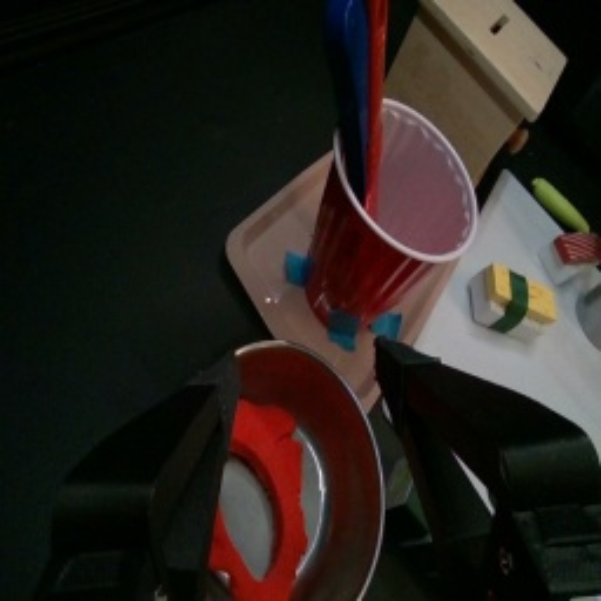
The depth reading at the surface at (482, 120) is 38.1cm.
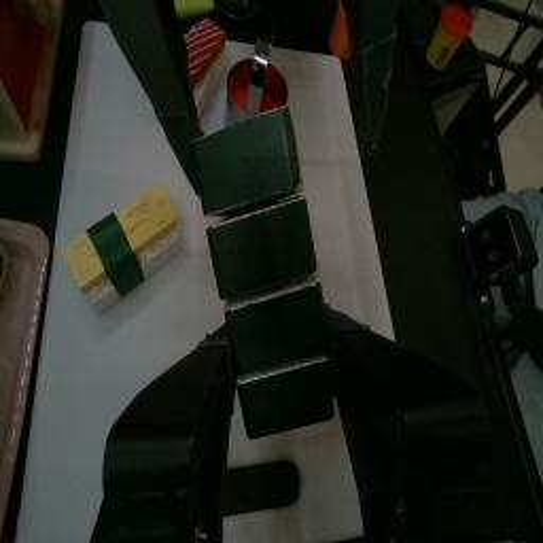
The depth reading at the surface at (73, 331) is 24.2cm.
